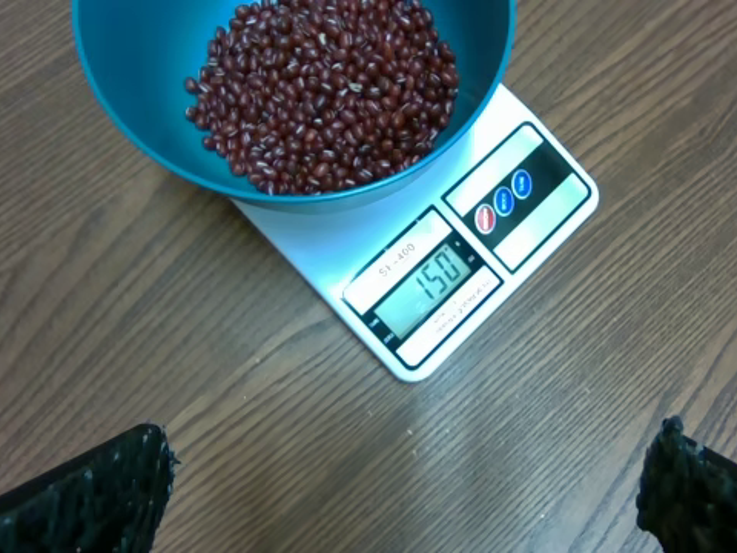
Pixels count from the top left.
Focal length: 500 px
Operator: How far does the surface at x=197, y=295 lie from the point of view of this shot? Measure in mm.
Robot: 277
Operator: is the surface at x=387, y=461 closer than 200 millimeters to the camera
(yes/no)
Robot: No.
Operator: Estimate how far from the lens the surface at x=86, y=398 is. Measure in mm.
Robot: 268
